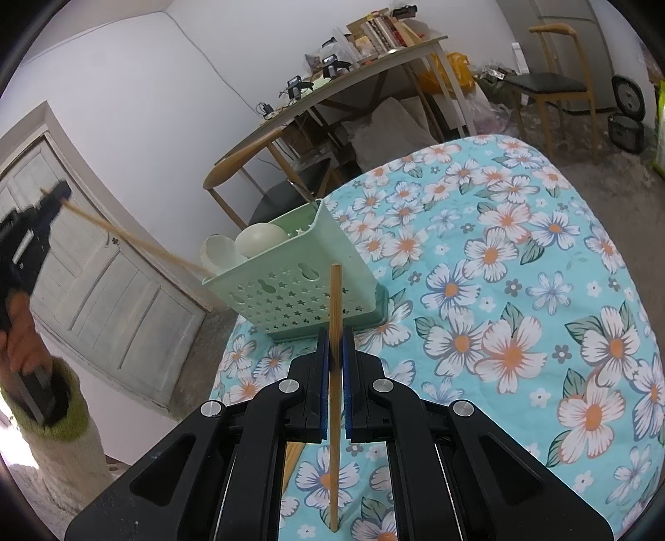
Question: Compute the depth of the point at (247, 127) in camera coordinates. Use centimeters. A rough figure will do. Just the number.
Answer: 200

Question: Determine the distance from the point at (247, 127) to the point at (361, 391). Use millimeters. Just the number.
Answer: 2543

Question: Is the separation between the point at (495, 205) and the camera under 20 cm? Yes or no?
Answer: No

